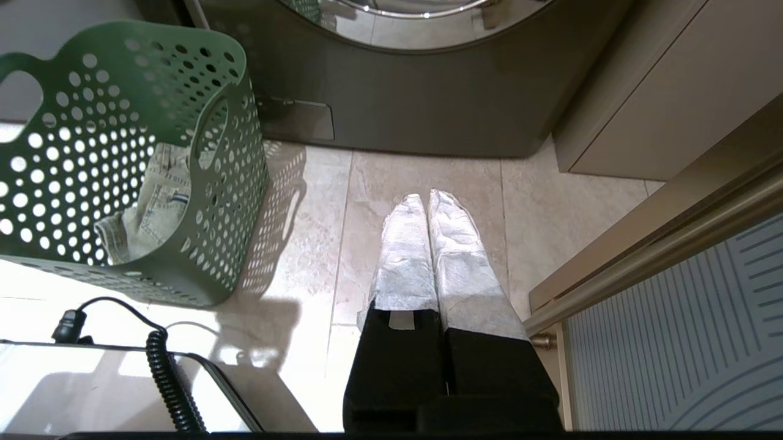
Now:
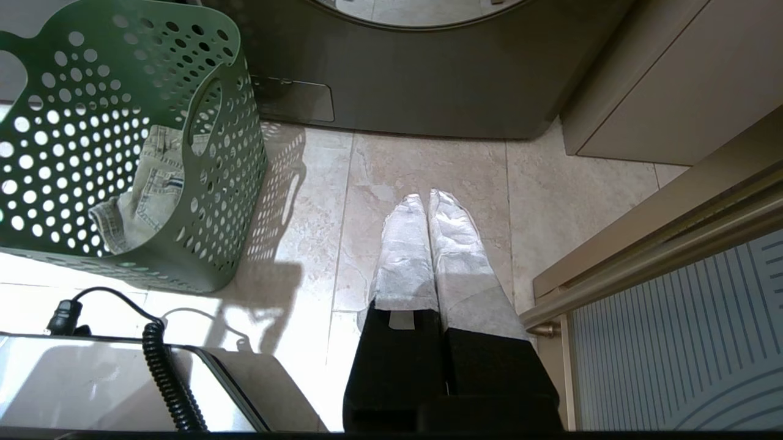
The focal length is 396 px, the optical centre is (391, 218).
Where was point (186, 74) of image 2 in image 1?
[192, 94]
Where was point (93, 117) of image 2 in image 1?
[102, 135]
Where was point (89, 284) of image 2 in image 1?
[95, 295]
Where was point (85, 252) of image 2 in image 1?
[90, 264]
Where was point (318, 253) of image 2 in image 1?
[317, 267]
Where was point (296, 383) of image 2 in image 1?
[295, 396]
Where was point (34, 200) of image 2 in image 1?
[43, 213]
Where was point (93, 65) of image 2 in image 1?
[104, 85]
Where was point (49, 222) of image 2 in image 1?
[56, 235]
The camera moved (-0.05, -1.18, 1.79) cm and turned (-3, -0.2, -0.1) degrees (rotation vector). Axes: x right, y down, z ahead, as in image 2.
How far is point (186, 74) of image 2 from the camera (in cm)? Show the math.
Match in image 1: (192, 94)
Lens distortion: small
Without the rotation = (192, 94) rotated by (3, 0.2, 0.1) degrees = (190, 71)
Shift in x = 190 - 186 = 4 px, too small to triangulate
Depth by eye ≈ 66.6 cm
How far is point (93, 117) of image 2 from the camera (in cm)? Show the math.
Match in image 1: (102, 135)
Lens distortion: small
Without the rotation = (102, 135) rotated by (3, 0.2, 0.1) degrees = (101, 113)
Shift in x = 101 - 93 = 8 px, too small to triangulate
Depth by eye ≈ 61.2 cm
